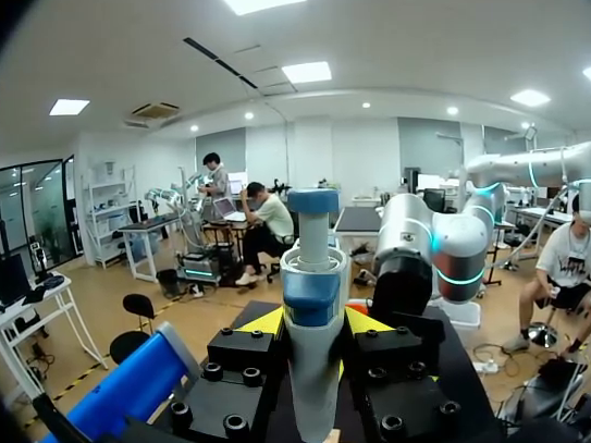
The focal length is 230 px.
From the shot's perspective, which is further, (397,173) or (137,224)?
(397,173)

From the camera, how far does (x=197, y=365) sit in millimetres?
260

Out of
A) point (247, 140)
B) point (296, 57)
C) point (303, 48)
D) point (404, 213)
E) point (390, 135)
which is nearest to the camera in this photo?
point (404, 213)

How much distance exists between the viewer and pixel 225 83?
2.774 metres

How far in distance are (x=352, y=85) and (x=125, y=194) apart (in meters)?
4.730

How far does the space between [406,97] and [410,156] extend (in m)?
1.794

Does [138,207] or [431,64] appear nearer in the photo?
[431,64]

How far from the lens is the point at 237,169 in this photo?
5.728 metres

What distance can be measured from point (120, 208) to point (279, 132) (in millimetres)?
3985

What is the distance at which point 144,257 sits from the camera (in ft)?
11.497

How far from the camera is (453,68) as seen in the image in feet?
6.385

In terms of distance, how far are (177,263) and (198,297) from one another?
1032mm

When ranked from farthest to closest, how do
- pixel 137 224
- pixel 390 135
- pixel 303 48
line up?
pixel 390 135 → pixel 137 224 → pixel 303 48

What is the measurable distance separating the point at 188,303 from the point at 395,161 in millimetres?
4893

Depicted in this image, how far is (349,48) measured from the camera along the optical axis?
1.970 metres

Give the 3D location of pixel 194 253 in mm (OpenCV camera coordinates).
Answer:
(-1289, 396, 2721)

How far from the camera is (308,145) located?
16.644ft

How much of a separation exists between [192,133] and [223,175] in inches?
128.17

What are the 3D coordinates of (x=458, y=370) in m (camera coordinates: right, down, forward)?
(0.381, 0.359, 0.359)

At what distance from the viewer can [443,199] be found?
133.83 inches

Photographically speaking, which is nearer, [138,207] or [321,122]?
[138,207]

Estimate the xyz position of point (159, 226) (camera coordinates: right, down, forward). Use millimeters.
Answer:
(-1803, 69, 2678)

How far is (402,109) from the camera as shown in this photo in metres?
3.981
